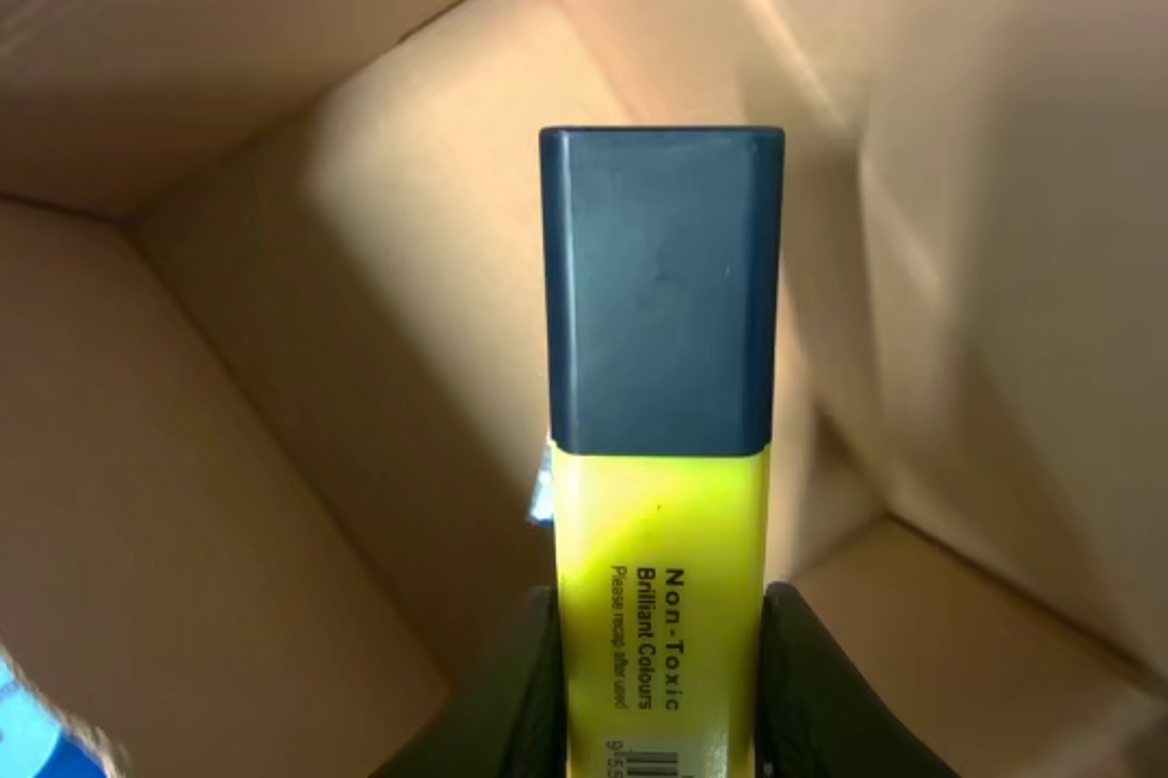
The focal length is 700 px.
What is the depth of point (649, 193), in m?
0.06
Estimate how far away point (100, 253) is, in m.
0.17
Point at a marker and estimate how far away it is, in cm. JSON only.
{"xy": [665, 193], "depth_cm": 6.4}
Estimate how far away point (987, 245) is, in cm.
10.7
